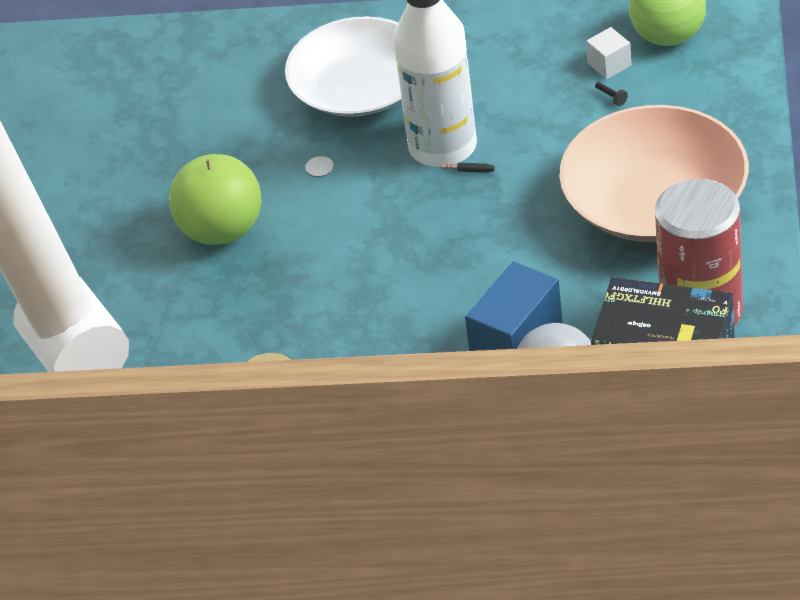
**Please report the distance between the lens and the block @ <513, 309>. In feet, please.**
8.2

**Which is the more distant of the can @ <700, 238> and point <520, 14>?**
point <520, 14>

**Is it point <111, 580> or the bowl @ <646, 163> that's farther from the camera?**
bowl @ <646, 163>

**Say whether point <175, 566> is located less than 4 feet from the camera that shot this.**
Nope.

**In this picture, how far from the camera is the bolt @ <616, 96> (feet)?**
8.9

